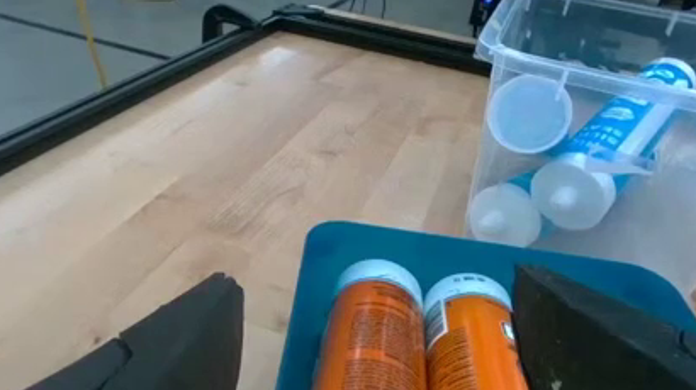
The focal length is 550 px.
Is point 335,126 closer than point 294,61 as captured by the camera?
Yes

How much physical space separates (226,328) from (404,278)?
0.701 feet

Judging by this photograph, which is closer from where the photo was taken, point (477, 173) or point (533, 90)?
point (533, 90)

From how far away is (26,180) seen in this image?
1.348 ft

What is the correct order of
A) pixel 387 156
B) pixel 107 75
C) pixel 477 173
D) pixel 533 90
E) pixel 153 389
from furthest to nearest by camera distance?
pixel 107 75, pixel 387 156, pixel 477 173, pixel 533 90, pixel 153 389

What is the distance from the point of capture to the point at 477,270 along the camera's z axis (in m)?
0.306

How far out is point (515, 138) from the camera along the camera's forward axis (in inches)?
12.84

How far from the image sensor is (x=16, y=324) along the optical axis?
0.292m

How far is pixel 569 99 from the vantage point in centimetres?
30.4

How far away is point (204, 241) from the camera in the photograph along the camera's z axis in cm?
38.0

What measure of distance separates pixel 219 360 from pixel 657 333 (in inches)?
2.49

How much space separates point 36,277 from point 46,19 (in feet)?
11.203

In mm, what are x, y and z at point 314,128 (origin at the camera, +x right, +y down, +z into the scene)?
(-34, -69, 562)

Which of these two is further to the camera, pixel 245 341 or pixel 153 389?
pixel 245 341

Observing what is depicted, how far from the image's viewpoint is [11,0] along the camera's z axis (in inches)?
131.77

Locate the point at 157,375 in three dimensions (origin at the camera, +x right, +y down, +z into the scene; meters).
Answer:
(-0.022, 0.021, 0.064)

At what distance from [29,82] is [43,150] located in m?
2.335

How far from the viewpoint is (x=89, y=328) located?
0.983ft

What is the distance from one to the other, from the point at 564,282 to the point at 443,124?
52.7 centimetres

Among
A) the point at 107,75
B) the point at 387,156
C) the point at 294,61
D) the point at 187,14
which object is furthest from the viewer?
the point at 187,14

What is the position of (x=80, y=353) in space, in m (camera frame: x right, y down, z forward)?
(-0.142, 0.084, 0.284)

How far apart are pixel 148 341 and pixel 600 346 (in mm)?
62

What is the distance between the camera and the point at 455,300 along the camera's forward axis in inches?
11.22
